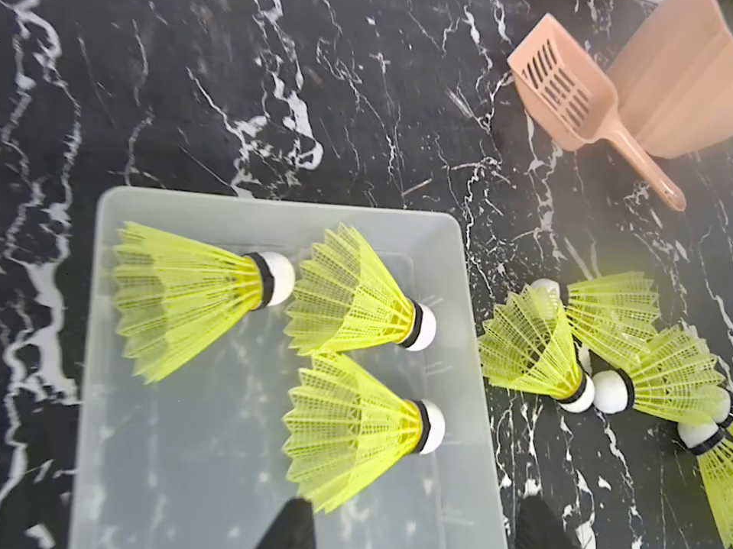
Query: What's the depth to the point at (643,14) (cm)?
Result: 52.8 cm
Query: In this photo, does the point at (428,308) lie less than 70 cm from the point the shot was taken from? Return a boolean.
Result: true
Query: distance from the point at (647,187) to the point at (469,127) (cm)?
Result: 18.9 cm
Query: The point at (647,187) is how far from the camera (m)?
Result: 0.438 m
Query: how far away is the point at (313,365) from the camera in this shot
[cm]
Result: 26.1 cm
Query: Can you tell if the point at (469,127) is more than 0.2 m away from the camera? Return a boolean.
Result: true
